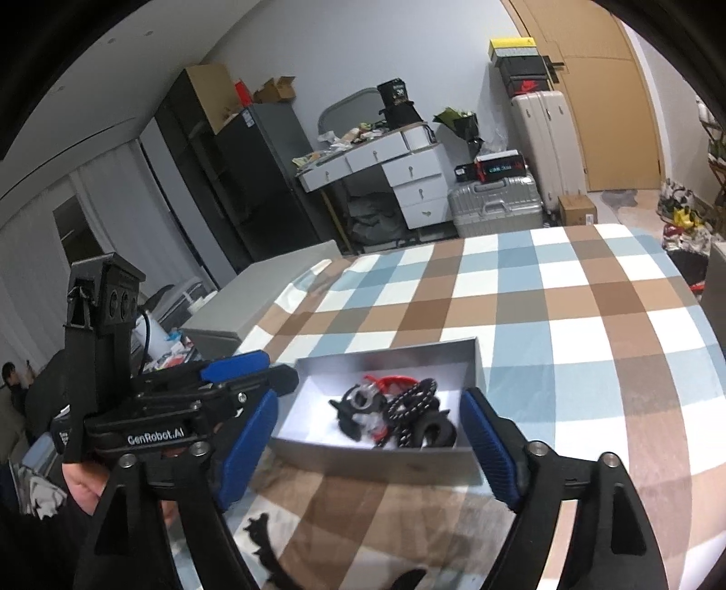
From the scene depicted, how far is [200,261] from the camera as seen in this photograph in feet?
9.367

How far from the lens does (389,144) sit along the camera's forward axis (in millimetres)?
1408

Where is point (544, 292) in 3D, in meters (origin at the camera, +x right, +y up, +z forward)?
(0.217, 0.028, 0.300)

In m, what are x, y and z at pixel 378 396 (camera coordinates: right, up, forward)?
(0.007, -0.073, 0.243)

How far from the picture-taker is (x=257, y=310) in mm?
519

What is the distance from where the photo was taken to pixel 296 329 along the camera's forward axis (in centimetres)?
48.2

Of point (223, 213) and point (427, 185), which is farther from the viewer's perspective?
point (223, 213)

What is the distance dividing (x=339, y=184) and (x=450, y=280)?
1.972 metres

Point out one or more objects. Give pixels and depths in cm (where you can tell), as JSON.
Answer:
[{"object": "grey open box", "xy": [389, 363], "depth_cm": 24.8}, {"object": "black coil hair tie", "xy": [408, 417]}]

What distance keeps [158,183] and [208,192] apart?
0.923 meters

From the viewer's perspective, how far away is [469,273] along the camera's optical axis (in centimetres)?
40.4

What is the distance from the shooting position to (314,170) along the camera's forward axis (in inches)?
66.88

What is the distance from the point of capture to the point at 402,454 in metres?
0.157

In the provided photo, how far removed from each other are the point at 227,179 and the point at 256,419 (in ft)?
8.647

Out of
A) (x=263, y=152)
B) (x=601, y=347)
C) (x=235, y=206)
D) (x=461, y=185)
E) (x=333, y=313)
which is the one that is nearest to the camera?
(x=601, y=347)

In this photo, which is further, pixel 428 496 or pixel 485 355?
pixel 485 355

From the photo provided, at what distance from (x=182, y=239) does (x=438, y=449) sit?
142.76 inches

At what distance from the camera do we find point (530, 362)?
235 millimetres
